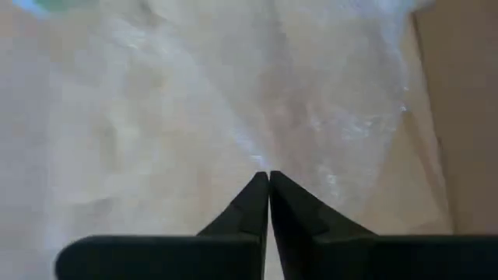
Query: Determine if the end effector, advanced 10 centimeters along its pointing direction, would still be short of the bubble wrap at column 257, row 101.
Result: yes
